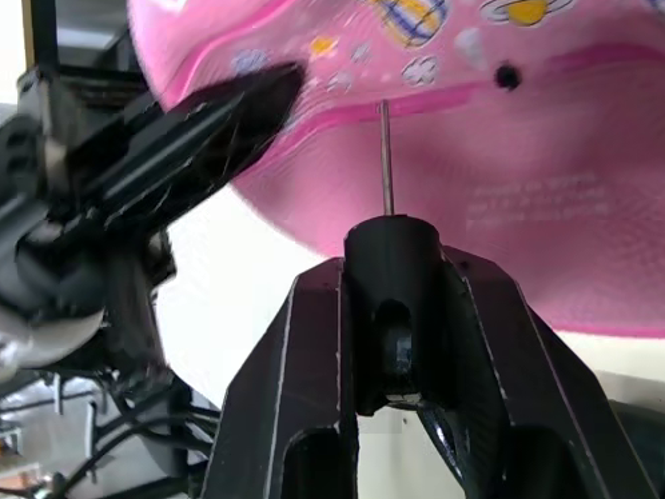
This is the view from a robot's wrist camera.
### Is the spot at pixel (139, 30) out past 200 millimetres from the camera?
no

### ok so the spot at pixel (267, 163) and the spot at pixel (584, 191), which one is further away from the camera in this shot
the spot at pixel (267, 163)

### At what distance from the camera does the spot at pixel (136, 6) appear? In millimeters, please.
around 117 millimetres

